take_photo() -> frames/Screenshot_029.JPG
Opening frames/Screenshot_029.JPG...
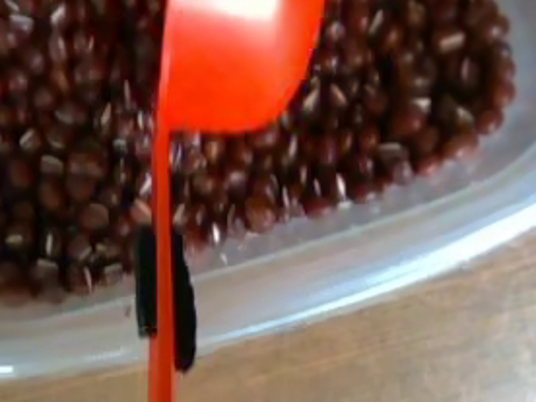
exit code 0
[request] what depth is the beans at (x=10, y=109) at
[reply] Roughly 13.3 cm
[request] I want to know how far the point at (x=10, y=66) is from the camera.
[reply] Roughly 13.2 cm
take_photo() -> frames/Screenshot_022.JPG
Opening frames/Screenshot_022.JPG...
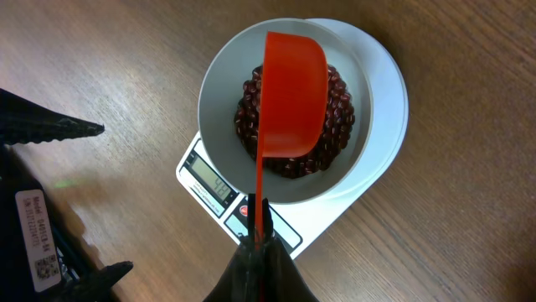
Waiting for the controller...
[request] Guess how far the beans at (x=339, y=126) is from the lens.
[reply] Roughly 19.8 cm
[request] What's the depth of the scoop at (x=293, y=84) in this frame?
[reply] Roughly 8.8 cm
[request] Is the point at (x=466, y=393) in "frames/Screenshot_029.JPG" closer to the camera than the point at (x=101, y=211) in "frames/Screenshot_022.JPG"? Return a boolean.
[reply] True
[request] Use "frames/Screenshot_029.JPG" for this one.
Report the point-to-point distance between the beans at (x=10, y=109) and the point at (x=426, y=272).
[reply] Roughly 9.1 cm
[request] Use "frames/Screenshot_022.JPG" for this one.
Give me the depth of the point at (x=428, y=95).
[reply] Roughly 22.0 cm
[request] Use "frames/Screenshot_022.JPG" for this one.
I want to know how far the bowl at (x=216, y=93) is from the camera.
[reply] Roughly 20.8 cm
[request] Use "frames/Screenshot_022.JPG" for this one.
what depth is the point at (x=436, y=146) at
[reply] Roughly 22.1 cm
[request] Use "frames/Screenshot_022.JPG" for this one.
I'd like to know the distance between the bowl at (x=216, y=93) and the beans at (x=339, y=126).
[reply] Roughly 9.6 cm
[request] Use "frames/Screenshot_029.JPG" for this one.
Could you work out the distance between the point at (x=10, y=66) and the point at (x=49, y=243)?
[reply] Roughly 3.9 cm
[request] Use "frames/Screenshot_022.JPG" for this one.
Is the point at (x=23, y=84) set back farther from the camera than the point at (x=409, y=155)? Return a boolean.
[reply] True
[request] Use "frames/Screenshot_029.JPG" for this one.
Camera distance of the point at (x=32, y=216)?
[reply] Roughly 13.5 cm
